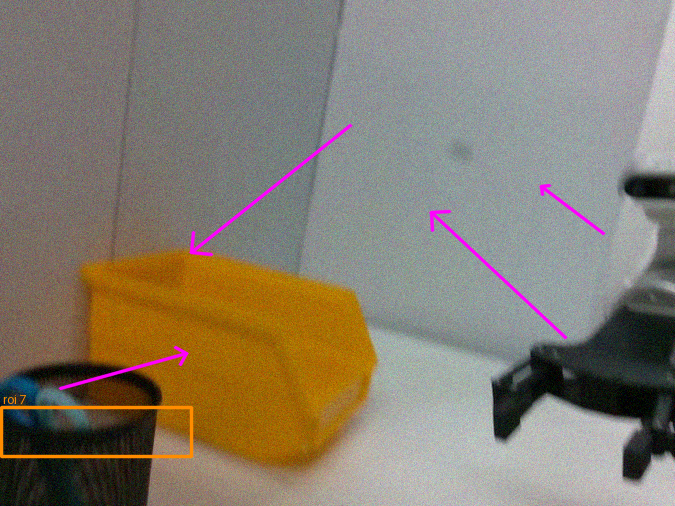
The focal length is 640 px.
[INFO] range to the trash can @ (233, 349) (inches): 18
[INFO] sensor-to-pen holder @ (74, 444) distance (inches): 12
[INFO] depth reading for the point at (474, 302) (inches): 34
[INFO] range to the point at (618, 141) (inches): 31
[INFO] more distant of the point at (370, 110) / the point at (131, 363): point at (370, 110)
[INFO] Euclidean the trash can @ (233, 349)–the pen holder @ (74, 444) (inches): 7
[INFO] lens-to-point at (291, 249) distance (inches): 35
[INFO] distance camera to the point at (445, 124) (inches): 33
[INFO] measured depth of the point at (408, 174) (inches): 34
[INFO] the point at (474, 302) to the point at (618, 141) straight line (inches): 10
